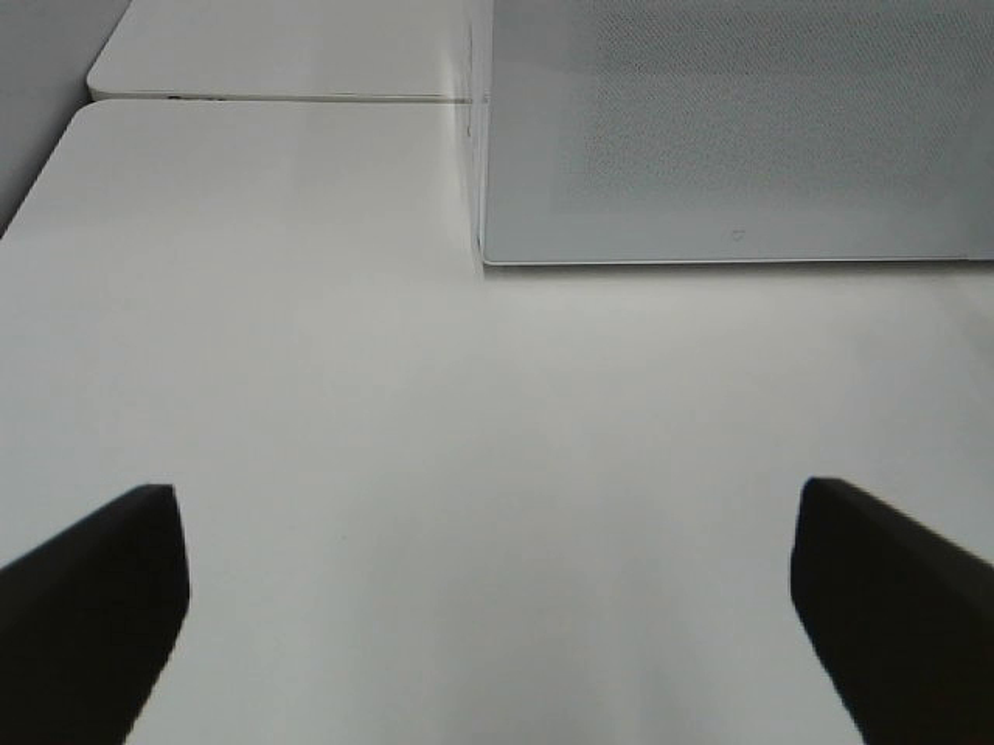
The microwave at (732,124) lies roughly 390 mm from the fingertips.
